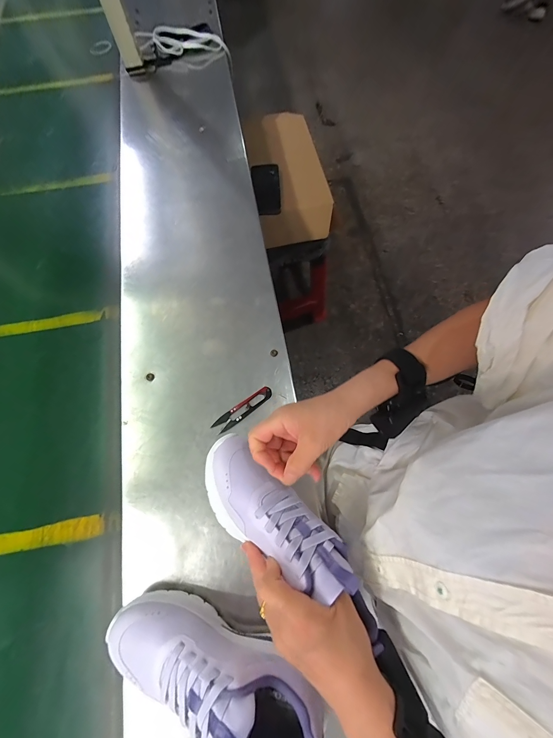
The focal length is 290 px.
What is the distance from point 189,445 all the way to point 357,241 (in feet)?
4.055

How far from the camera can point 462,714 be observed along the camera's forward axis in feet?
0.609

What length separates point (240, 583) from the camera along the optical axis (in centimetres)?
36.3

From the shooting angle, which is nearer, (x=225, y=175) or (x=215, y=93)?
(x=225, y=175)

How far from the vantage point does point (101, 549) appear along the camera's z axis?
40.1 centimetres

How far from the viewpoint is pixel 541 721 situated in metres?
0.153

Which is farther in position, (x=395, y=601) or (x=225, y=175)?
(x=225, y=175)

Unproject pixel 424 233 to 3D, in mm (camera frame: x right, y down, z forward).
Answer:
(684, -627, 1338)

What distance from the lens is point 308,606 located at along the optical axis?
0.246m

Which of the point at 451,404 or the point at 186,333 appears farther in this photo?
the point at 186,333

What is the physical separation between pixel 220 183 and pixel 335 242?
864mm

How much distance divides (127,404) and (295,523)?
0.306 meters

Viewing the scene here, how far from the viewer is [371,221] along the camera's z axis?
139.7 cm

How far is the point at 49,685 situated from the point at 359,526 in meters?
0.428

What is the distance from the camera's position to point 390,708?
0.732 feet

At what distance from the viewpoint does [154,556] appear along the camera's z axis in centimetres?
37.5

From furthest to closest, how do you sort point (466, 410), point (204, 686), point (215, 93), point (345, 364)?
point (345, 364) → point (215, 93) → point (466, 410) → point (204, 686)

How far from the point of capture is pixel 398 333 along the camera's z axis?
1.218 meters

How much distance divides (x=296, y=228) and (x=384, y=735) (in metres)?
0.802

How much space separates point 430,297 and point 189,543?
1299 millimetres

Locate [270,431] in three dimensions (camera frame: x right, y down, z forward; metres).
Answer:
(-0.006, 0.065, 0.299)

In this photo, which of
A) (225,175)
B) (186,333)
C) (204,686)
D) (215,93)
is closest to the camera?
(204,686)

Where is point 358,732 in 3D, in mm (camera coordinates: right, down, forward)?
(63, 282, 225)
